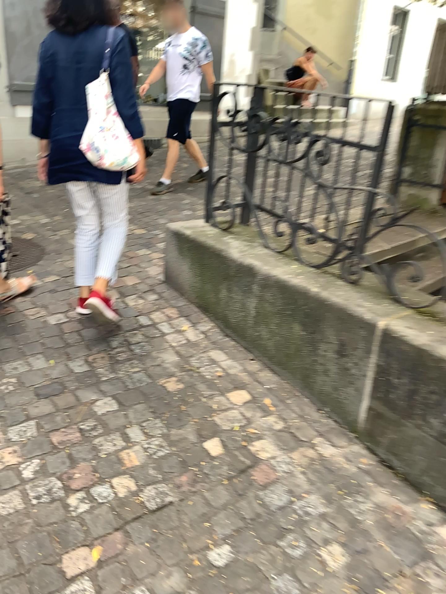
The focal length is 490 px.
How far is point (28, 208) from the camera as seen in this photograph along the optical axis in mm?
4246

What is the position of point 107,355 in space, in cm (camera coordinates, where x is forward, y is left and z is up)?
(242, 56, -32)

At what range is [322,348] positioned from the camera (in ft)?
7.07

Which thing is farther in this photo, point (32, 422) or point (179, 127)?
point (179, 127)

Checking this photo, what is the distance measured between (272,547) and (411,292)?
1137 millimetres

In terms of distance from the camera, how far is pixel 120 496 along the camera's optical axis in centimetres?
169

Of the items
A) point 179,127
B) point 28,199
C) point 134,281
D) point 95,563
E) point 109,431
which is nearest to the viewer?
point 95,563

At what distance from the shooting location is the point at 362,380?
2.01m

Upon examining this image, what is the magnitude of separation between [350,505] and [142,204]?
11.0 ft

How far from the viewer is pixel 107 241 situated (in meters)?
2.62

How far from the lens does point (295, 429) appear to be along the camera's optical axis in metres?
2.09

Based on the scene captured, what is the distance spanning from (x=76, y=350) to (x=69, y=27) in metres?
1.47

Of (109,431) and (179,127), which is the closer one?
(109,431)

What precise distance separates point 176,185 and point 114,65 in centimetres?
281

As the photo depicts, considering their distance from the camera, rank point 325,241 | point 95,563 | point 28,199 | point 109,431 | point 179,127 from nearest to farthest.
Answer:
point 95,563 → point 109,431 → point 325,241 → point 28,199 → point 179,127

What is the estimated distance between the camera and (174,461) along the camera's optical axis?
1.85 meters

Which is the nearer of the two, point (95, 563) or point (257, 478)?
point (95, 563)

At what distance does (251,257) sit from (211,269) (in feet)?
1.04

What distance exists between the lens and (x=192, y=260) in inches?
114

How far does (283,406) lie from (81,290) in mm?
1189

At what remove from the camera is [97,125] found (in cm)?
217

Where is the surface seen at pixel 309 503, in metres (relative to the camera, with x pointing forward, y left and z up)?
(1.75, -0.31, -0.76)

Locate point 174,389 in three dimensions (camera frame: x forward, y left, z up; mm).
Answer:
(2244, 218, -451)
